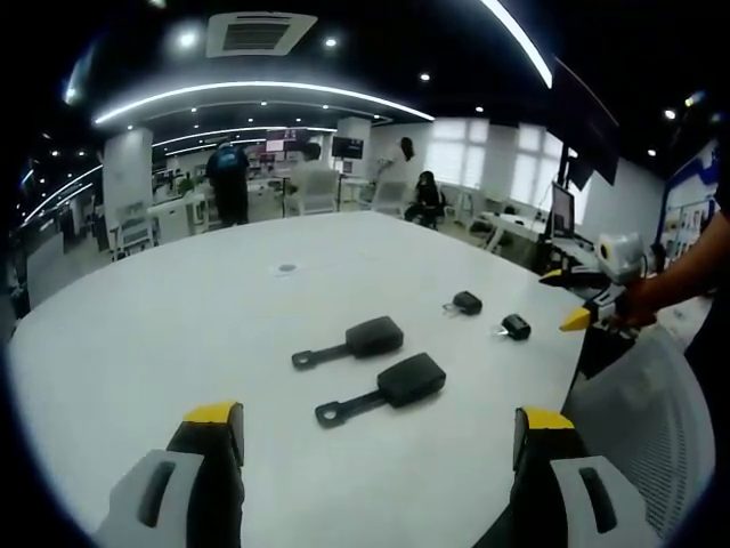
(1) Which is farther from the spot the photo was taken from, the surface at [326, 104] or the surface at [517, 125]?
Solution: the surface at [326, 104]
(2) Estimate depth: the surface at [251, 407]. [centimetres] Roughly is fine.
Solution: approximately 24 cm
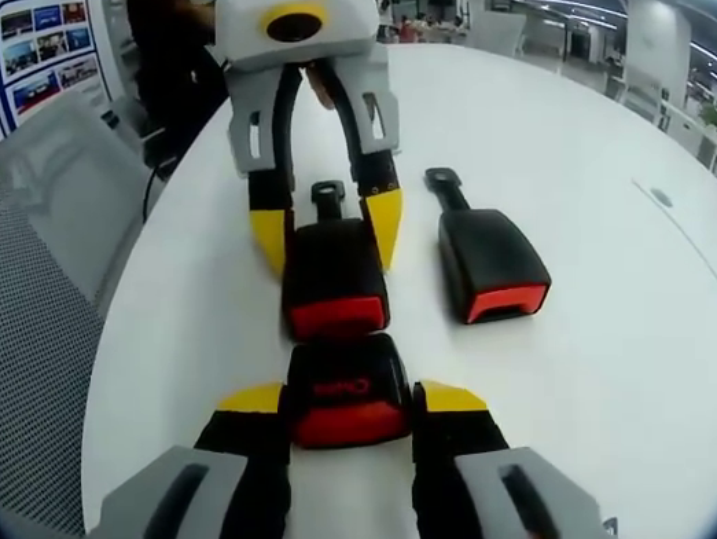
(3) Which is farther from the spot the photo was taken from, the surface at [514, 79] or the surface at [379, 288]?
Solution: the surface at [514, 79]
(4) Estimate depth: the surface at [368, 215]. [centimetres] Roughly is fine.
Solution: approximately 17 cm
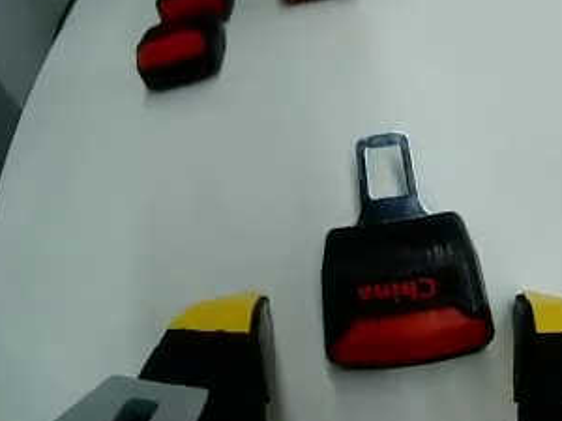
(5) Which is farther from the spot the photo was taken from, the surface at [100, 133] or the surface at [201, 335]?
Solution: the surface at [100, 133]
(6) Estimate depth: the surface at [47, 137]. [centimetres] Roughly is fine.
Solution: approximately 26 cm
